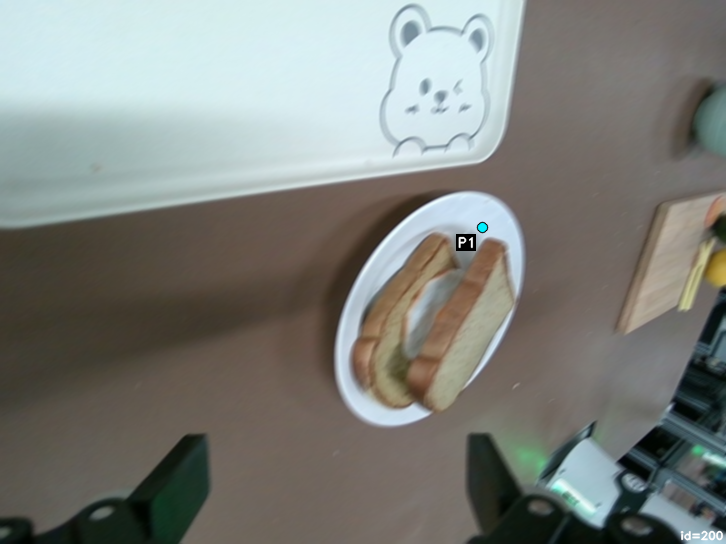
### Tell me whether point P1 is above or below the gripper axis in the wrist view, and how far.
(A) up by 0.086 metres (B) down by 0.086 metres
(A)

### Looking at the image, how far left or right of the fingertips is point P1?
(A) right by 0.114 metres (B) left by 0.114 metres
(A)

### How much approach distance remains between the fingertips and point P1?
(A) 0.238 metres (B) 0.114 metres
(A)

